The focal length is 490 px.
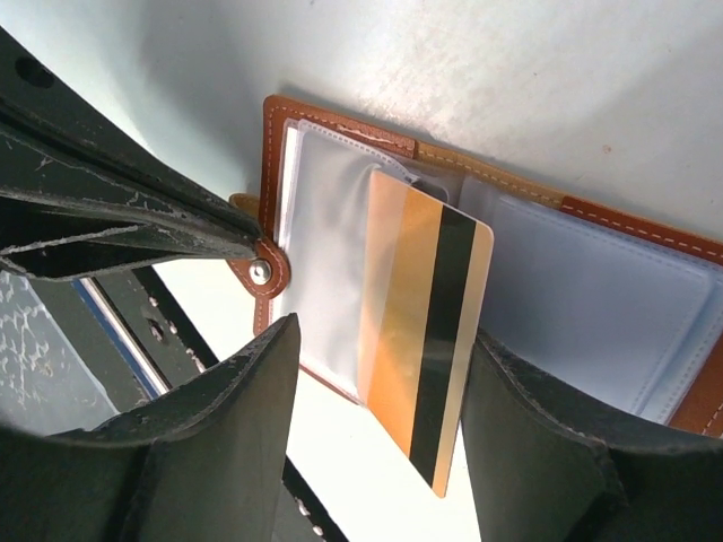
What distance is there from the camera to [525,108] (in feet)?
0.402

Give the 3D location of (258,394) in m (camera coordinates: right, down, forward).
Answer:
(-0.021, 0.025, 0.098)

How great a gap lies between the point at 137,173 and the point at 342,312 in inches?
3.11

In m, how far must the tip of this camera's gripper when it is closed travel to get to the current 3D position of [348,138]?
0.059

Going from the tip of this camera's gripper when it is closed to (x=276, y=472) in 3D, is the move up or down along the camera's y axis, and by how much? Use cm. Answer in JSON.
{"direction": "down", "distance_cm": 3.1}

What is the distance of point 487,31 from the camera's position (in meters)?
0.121

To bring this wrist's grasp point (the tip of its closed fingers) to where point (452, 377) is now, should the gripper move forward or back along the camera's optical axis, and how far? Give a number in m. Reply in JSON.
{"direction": "back", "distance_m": 0.019}

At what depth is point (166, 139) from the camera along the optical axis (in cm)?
20.8

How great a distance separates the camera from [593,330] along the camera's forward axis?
0.435 ft

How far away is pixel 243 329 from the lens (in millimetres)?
228

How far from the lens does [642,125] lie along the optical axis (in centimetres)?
10.9

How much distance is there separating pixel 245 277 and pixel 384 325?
0.069 m

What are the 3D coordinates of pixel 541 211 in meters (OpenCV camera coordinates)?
(0.048, -0.016, 0.127)

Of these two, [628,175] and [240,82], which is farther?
[240,82]

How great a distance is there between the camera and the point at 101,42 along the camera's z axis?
0.688ft

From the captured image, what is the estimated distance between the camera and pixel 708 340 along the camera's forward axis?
4.56 inches

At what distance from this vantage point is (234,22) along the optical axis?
0.165 m

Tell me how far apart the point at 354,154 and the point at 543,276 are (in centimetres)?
6.8

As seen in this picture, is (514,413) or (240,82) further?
(240,82)

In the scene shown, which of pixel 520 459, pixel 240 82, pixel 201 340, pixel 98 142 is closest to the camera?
pixel 520 459

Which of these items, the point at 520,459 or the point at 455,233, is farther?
the point at 455,233

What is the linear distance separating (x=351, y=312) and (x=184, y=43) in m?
0.117

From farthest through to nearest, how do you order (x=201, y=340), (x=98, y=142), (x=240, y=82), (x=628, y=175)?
1. (x=201, y=340)
2. (x=240, y=82)
3. (x=98, y=142)
4. (x=628, y=175)

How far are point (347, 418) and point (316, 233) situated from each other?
85 millimetres

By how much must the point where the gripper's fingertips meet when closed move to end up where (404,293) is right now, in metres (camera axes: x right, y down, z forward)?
(0.008, -0.011, -0.011)

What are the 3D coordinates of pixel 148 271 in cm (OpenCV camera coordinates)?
(-11.1, 0.0, 25.7)

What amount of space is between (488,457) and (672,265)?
0.208 feet
